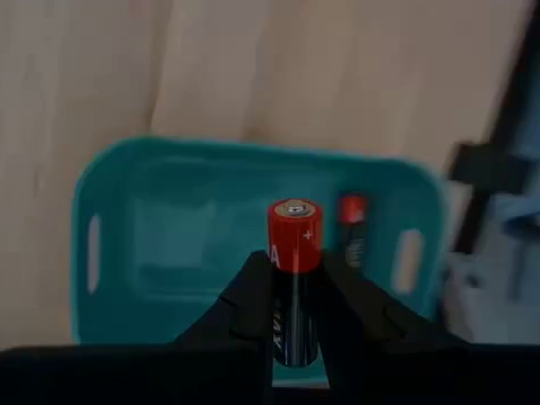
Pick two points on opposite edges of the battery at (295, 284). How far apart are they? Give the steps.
Real size: about 4.4 cm
Opposite edges: (295, 199), (295, 367)
Size in pixels = 367 - 199 = 168 px
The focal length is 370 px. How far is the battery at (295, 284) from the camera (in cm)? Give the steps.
Depth = focal length * real size / size in pixels = 370 * 4.4 / 168 = 9.7 cm
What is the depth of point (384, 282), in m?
0.197
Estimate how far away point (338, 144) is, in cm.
20.8
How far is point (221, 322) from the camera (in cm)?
6.4
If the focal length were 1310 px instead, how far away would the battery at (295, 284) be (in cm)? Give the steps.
Depth = focal length * real size / size in pixels = 1310 * 4.4 / 168 = 34.3 cm
